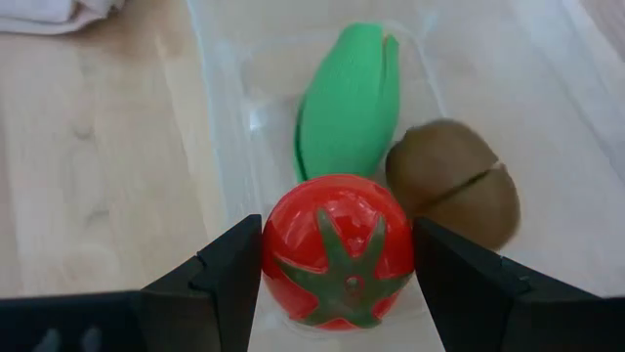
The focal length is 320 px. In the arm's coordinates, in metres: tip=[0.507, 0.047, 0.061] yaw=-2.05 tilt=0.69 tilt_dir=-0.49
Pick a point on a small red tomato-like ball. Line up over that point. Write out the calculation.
Small red tomato-like ball: pixel (336, 250)
Where the gripper would land: (344, 234)
Error right in the picture ≈ -0.004 m
Error up in the picture ≈ -0.008 m
Picture right, in the arm's axes = (cos(yaw), sin(yaw)) = (cos(-2.05), sin(-2.05)) = (-0.461, -0.887)
Picture up, in the arm's axes = (-sin(yaw), cos(yaw)) = (0.887, -0.461)
Move = error right · picture right + error up · picture up = -0.004 · (-0.461, -0.887) + (-0.008) · (0.887, -0.461) = (-0.005, 0.007) m
Target = tip + move = (0.507, 0.047) + (-0.005, 0.007) = (0.502, 0.054) m
Distance to move = √((-0.005)² + 0.007²) = 0.009 m
Lined up already (within 0.02 m)? 0.009 < 0.02, so yes
